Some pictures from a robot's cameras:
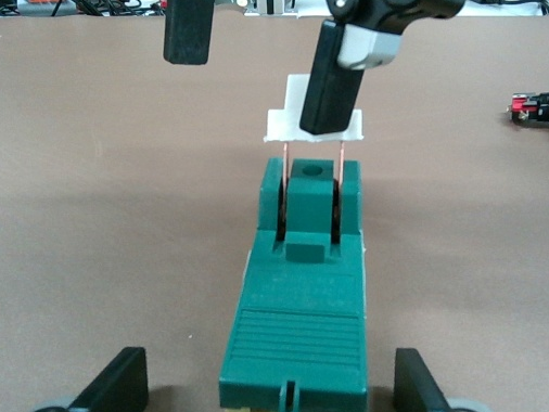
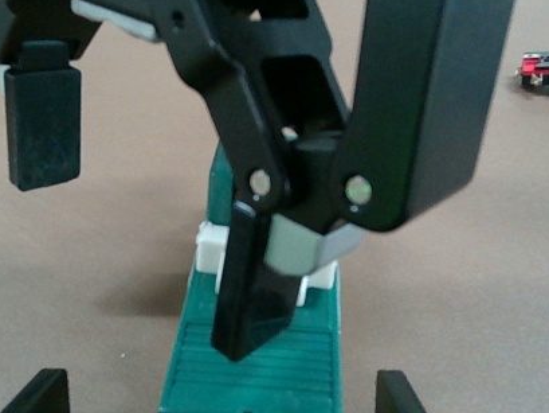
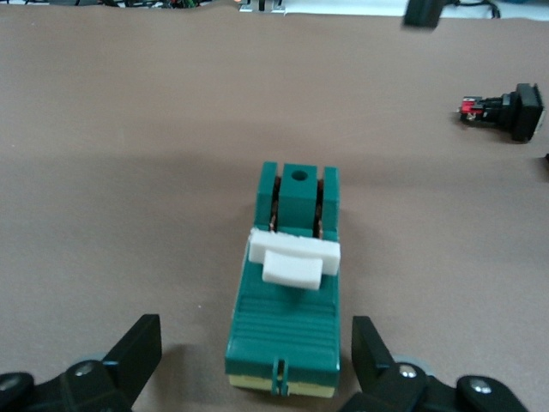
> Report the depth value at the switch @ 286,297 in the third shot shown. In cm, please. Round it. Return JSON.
{"result_cm": 14}
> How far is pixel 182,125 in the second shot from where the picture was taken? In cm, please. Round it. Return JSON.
{"result_cm": 29}
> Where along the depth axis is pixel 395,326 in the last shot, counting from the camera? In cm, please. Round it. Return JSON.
{"result_cm": 17}
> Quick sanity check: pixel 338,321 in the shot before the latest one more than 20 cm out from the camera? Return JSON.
{"result": false}
